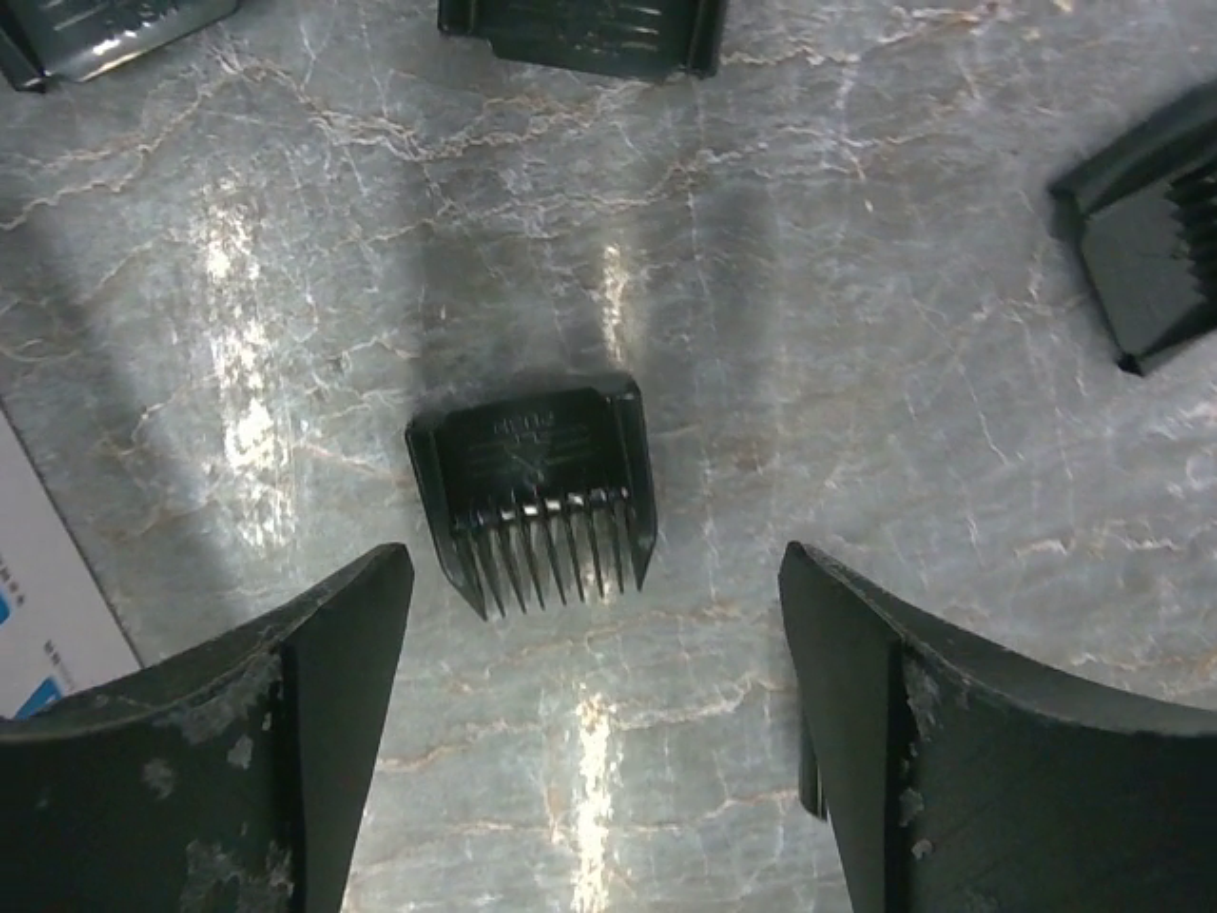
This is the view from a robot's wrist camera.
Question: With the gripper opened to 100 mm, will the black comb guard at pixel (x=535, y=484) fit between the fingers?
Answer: Yes.

